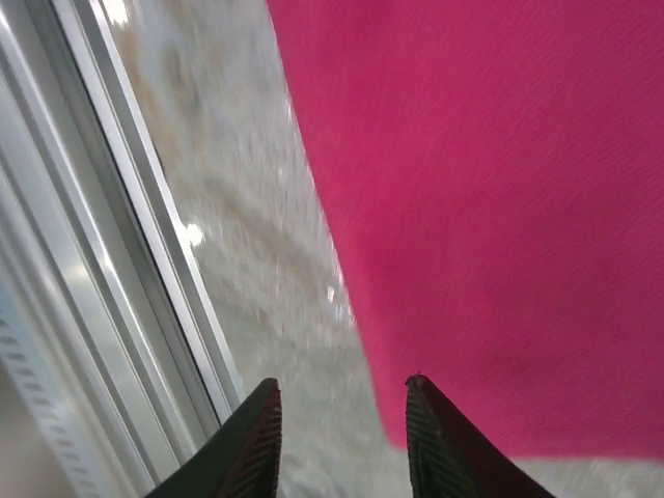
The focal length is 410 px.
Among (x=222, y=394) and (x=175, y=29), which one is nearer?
(x=175, y=29)

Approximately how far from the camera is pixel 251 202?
0.483 feet

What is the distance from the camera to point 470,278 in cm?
12.8

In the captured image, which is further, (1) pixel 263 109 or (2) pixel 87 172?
(2) pixel 87 172

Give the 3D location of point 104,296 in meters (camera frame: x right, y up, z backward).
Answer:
(-0.109, -0.022, -0.191)

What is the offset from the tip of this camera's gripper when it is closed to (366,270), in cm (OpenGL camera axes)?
(0.9, 2.8, -4.5)

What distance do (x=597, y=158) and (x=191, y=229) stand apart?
13.8cm

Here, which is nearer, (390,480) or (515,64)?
(515,64)

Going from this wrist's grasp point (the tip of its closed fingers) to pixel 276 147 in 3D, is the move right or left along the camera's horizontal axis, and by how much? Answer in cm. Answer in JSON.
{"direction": "left", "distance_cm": 2.2}

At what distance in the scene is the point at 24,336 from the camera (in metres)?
0.230

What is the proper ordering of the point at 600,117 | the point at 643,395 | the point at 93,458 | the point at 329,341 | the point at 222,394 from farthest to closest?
1. the point at 93,458
2. the point at 222,394
3. the point at 329,341
4. the point at 643,395
5. the point at 600,117

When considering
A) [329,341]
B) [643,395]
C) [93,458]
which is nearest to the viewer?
[643,395]

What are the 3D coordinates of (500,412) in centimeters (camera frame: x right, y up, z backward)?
(5.7, -5.7, -14.2)

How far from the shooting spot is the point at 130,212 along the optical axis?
0.170m

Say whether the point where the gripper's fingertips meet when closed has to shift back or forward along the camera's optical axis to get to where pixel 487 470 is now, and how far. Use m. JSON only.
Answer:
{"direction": "back", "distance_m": 0.039}

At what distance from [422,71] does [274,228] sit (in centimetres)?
7.2

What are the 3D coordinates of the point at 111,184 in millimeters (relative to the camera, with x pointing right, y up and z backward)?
(-93, 27, -167)

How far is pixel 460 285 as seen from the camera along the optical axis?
0.130m

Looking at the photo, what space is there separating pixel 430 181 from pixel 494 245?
0.090 ft

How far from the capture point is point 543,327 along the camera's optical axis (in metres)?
0.126

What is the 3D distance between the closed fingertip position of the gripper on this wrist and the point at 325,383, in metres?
0.074

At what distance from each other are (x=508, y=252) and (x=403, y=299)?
3.7 centimetres

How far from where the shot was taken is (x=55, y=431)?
257mm

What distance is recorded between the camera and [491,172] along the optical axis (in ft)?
0.378

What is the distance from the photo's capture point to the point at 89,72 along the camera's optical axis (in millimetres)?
150

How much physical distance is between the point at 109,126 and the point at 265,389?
0.128 m

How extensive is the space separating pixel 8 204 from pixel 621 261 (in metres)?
0.250
